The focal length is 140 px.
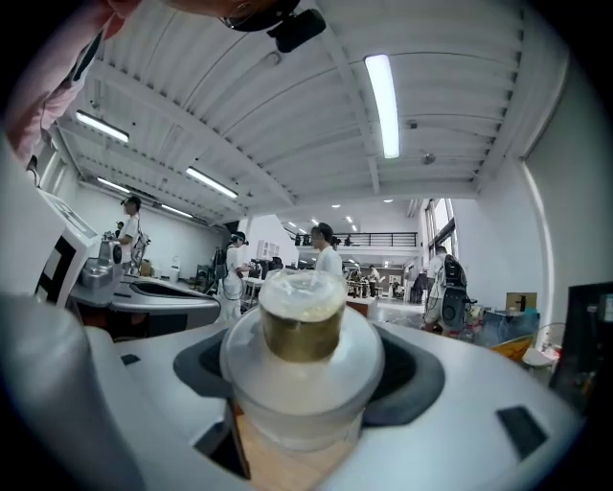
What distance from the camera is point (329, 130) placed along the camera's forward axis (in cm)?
148.4

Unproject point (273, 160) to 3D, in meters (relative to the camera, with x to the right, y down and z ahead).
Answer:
(-0.574, -1.374, 2.093)

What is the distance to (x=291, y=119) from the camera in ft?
4.488

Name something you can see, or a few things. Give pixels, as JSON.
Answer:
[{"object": "container", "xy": [301, 354]}]

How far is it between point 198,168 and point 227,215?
225.3 centimetres

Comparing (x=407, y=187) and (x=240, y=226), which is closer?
(x=407, y=187)

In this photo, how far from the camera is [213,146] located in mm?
1616

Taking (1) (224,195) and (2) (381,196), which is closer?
(2) (381,196)

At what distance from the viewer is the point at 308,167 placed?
2203 mm

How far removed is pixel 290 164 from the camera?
2164 millimetres

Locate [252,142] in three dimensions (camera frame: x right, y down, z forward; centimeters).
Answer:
(-80.8, -147.6, 172.4)

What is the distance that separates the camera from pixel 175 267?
4.077m

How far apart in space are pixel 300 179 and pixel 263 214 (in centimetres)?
154.5

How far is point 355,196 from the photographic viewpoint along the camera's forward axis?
2.517 meters

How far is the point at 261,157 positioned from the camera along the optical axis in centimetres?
203.6

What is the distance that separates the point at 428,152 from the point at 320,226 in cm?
185.6

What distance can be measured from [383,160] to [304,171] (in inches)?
50.21

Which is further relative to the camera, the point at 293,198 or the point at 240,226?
the point at 240,226
